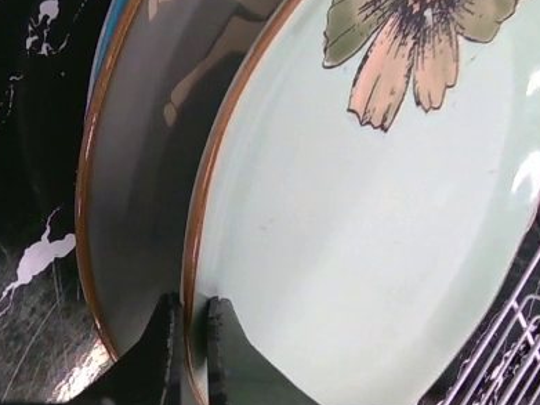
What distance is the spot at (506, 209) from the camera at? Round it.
roughly 0.25 meters
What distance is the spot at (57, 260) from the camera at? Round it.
roughly 0.19 meters
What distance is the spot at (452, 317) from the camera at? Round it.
roughly 0.25 meters
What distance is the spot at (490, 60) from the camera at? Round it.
roughly 0.21 meters
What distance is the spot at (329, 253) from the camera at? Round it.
roughly 0.19 meters
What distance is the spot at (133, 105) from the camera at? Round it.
roughly 0.12 meters
